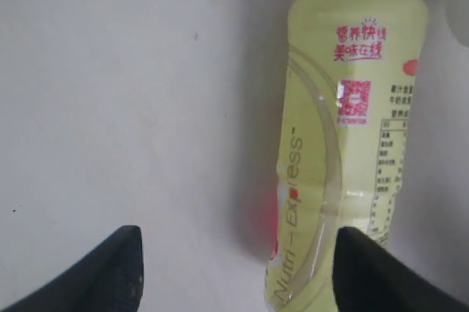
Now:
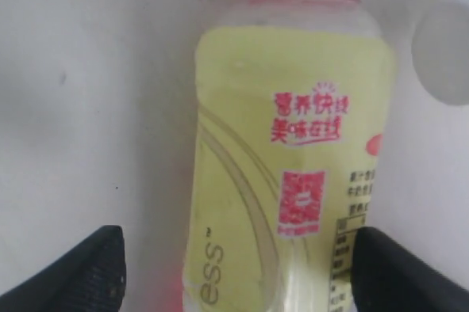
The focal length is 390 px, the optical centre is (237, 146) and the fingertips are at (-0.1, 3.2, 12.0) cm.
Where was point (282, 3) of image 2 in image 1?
out of view
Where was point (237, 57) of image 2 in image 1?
[312, 7]
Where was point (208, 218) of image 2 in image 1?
[292, 120]
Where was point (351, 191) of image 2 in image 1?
[393, 99]
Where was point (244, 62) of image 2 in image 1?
[316, 10]
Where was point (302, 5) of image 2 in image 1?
out of view
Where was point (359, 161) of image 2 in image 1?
[398, 77]
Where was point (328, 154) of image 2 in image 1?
[372, 68]
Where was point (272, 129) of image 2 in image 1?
[335, 52]
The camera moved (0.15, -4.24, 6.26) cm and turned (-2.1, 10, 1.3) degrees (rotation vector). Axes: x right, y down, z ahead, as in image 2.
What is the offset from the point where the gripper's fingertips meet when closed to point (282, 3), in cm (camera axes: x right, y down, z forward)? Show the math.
In image 1: out of view, so can't triangulate
Depth by eye ≈ 11.0 cm
Right of the camera = (x - centre x) * depth / focal length = (282 - 237) * 11.0 / 390 = 1.3 cm
Down from the camera = (y - centre y) * depth / focal length = (3 - 146) * 11.0 / 390 = -4.0 cm
From the fingertips = (right, down, depth) - fingertips = (1.3, -4.0, 11.0) - (-0.1, 3.2, 12.0) = (1.4, -7.2, -1.0) cm
Would the fingertips close on that exact spot? no
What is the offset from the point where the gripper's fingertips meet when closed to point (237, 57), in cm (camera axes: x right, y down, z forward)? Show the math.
In image 1: (312, 7)
Lens distortion: small
With the camera's turn undone = (312, 7) rotated by (2.1, -10, -1.3) degrees = (240, -8)
Shift in y = -8 - 57 = -65 px
Pixels from centre = -8 - 146 = -154 px
Depth = (focal length * move down - pixels from centre * move ahead) / shift = (390 * (-4.24) - (-154) * 6.26) / (-65) = (-1653.6 - (-964.04)) / (-65) = -689.56 / (-65) = 10.6 cm
Right of the camera = (x - centre x) * depth / focal length = (237 - 237) * 10.6 / 390 = 0.0 cm
Down from the camera = (y - centre y) * depth / focal length = (57 - 146) * 10.6 / 390 = -2.4 cm
From the fingertips = (right, down, depth) - fingertips = (0.0, -2.4, 10.6) - (-0.1, 3.2, 12.0) = (0.1, -5.6, -1.4) cm
Would the fingertips close on that exact spot? no
